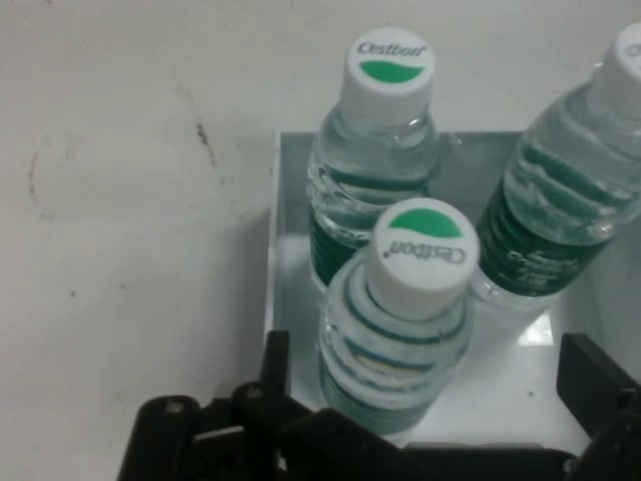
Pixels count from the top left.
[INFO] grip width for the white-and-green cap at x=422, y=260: 3.1 centimeters
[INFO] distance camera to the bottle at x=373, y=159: 23.7 centimeters
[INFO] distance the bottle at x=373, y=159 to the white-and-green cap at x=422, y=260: 6.9 centimeters
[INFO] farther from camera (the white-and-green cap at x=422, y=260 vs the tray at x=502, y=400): the tray
